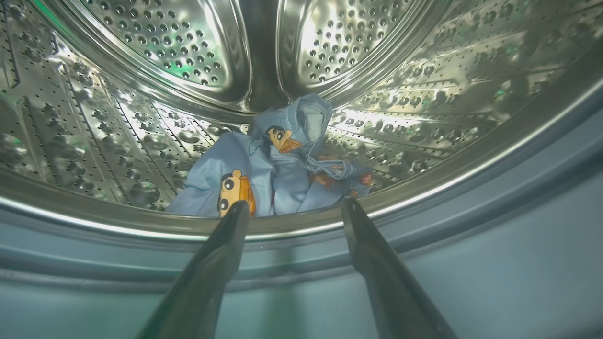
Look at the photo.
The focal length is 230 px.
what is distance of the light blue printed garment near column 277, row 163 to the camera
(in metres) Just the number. 0.233
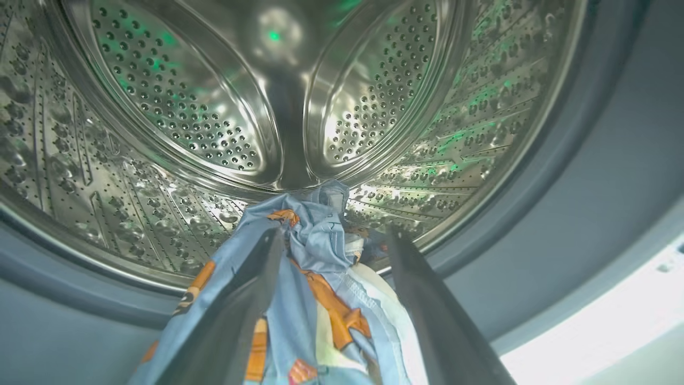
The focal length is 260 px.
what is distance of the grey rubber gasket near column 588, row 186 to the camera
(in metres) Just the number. 0.120
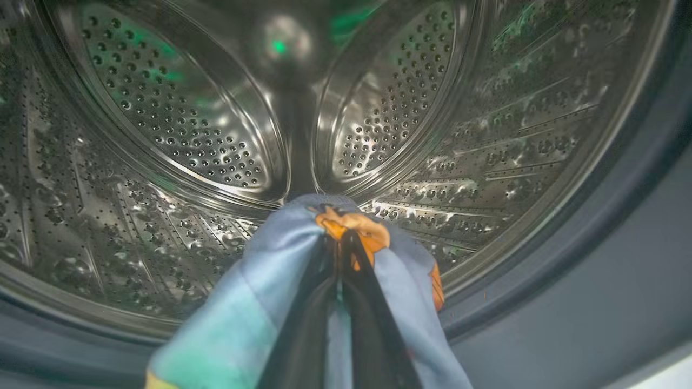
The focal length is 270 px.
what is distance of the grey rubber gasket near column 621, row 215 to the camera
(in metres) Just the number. 0.121
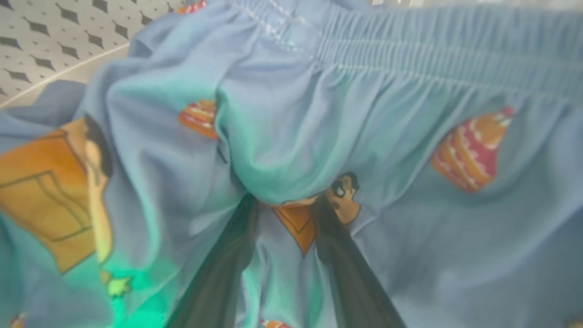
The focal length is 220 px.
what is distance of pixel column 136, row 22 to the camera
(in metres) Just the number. 0.103
